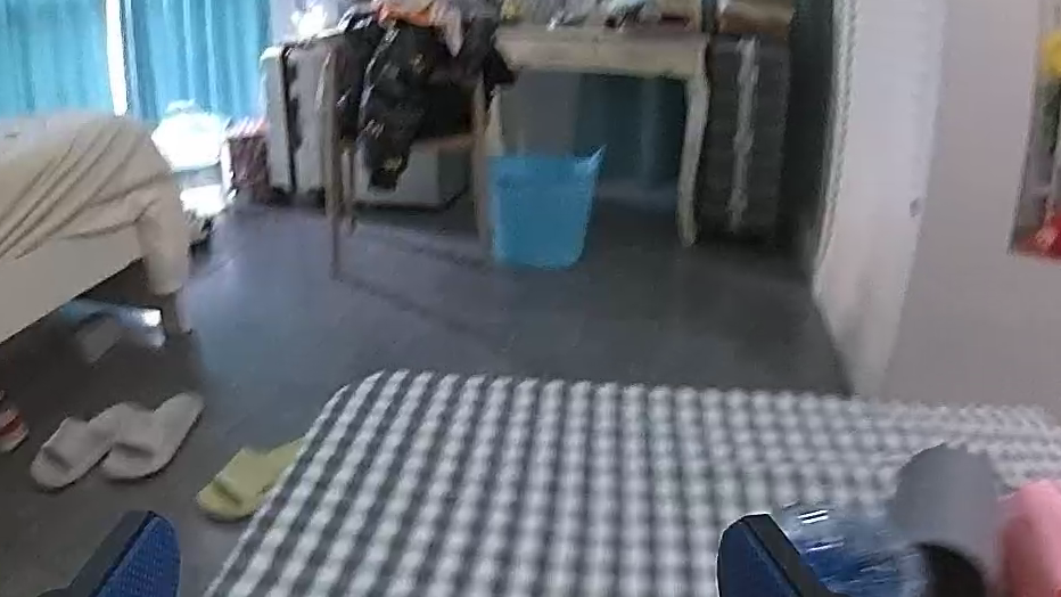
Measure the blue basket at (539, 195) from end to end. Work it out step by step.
Physical span: about 35.1 cm
Endpoints: (546, 154), (550, 268)
Apparent span = sqrt((550 - 546)^2 + (268 - 154)^2) = 114 px
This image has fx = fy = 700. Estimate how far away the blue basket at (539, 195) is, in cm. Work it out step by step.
Distance from the camera = focal length * physical span / apparent span = 700 * 35.1 / 114 = 215.5 cm
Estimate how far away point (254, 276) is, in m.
2.152
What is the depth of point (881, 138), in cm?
132.0
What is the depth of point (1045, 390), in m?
1.047
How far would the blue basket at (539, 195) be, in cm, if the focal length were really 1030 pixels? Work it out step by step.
Distance from the camera = focal length * physical span / apparent span = 1030 * 35.1 / 114 = 317.1 cm
